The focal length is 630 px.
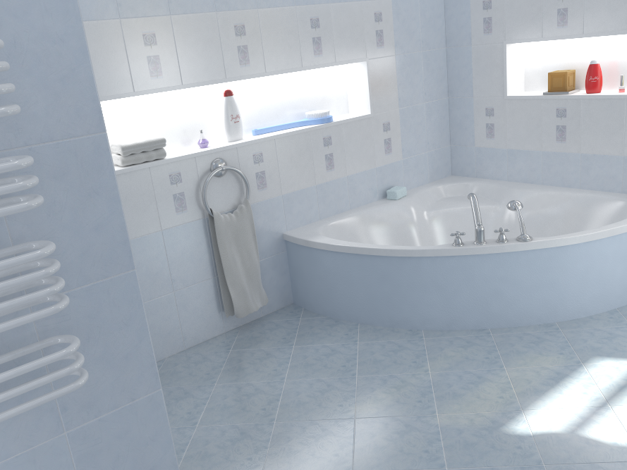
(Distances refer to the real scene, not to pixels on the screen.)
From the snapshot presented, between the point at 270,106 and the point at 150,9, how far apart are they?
0.94 metres

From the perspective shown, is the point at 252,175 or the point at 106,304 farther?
the point at 252,175

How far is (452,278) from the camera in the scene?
10.2 ft

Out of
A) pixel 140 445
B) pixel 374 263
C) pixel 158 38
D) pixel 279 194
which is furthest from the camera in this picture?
pixel 279 194

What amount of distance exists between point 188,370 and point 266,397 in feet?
1.71

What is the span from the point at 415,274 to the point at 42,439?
207 cm

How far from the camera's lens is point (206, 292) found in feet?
11.0

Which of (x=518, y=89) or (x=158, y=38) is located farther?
(x=518, y=89)

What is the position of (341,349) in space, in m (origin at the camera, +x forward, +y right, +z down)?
(3.12, 0.14, 0.58)

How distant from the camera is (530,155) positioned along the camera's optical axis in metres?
4.00

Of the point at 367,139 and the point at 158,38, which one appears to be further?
the point at 367,139

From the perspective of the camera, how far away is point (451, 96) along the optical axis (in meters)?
4.35

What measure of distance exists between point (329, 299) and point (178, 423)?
3.75 feet

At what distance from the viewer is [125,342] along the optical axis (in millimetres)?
1533

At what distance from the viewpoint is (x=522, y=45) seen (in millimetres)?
4026

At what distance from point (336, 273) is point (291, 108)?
3.52 ft

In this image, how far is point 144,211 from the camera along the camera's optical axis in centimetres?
305

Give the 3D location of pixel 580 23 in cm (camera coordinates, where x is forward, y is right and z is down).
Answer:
(353, 150, -119)

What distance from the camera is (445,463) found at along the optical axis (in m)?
2.22

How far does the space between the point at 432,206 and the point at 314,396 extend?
183 centimetres

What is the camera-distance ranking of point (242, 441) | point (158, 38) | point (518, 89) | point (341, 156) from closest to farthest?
point (242, 441) → point (158, 38) → point (341, 156) → point (518, 89)

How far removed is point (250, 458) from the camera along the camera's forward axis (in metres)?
2.37

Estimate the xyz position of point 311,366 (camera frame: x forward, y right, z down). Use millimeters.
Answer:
(2991, -10, 633)
